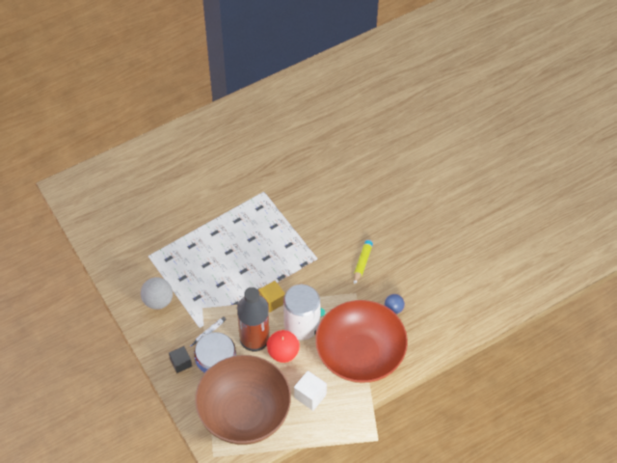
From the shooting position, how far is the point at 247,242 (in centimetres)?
277.0

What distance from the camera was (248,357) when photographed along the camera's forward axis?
2.55 meters

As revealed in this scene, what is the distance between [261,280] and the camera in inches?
107.07

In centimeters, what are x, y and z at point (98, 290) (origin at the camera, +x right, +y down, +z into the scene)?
(-44.3, 12.5, 270.4)

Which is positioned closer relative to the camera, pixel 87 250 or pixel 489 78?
pixel 87 250

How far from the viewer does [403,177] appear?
2.86 meters

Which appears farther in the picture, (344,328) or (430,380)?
(430,380)

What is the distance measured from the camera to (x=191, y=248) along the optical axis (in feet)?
9.06

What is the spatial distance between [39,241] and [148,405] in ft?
2.14

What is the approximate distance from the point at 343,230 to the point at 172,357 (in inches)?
18.98

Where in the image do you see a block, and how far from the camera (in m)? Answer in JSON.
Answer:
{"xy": [272, 295], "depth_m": 2.653}

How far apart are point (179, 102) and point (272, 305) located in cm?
163.8

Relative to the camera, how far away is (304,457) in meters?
3.50

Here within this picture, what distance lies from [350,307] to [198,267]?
345 millimetres

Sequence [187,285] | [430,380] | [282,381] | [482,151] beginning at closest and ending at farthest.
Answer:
[282,381]
[187,285]
[482,151]
[430,380]

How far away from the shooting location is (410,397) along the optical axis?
11.800 ft

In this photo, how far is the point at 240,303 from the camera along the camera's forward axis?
2520mm

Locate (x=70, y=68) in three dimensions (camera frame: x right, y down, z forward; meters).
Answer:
(-0.785, -0.537, 4.228)

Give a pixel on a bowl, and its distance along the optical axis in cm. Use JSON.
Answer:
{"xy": [362, 340], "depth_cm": 263.8}
